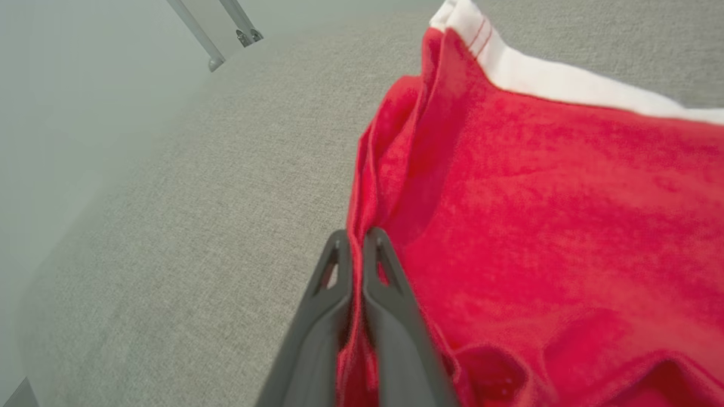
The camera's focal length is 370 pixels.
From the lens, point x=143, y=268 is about 11.3 in away.
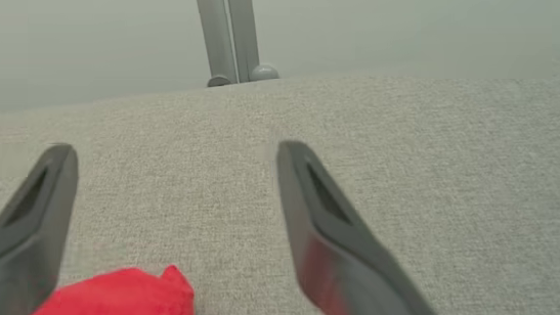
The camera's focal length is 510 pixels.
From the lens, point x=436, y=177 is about 12.1 in away.
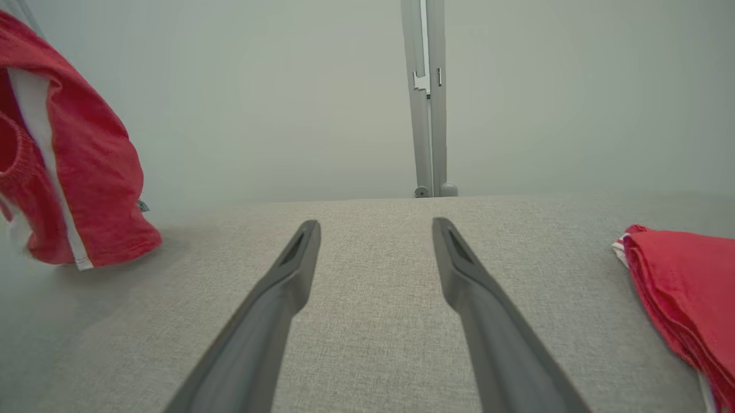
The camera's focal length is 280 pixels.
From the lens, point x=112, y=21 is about 26.2 in away.
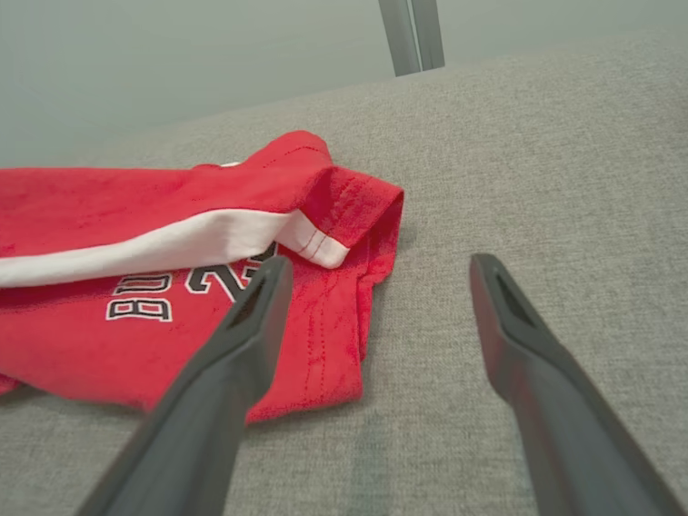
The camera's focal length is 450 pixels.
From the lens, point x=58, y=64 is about 27.9 in away.
